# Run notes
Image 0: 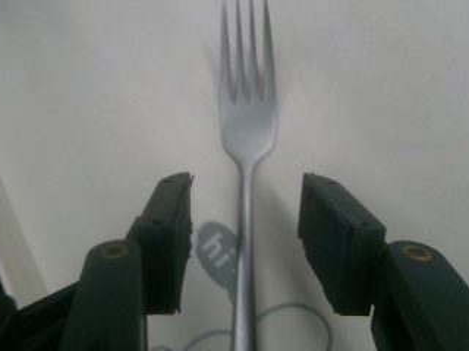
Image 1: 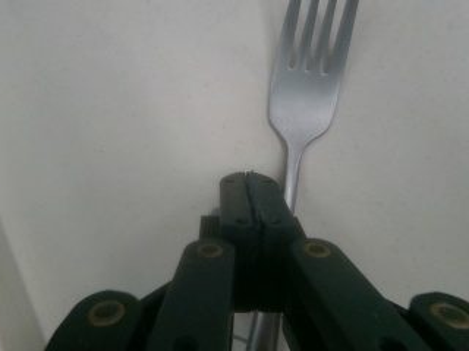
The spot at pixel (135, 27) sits 122 mm from the camera.
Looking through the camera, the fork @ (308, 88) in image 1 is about 116 mm away.
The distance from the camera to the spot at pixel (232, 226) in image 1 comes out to 74 mm.
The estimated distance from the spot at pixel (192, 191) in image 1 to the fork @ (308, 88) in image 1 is 56 mm.
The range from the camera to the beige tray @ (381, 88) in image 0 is 137 mm.
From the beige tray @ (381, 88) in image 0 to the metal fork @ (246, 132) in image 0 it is 59 mm.
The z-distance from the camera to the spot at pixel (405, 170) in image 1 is 113 mm.
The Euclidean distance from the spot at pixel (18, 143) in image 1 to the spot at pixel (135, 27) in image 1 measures 65 mm.
